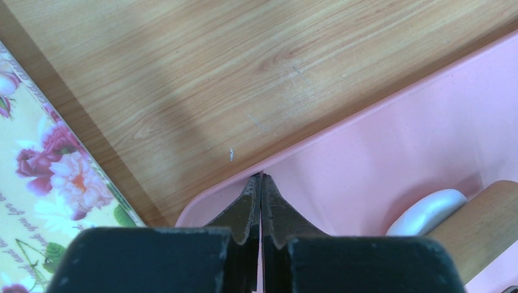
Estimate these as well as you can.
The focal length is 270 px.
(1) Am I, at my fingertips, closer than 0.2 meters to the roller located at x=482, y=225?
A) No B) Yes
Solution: B
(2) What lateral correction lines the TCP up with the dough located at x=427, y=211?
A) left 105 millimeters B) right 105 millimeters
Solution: B
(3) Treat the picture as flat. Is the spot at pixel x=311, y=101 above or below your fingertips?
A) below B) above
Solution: B
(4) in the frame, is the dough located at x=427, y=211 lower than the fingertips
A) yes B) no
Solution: A
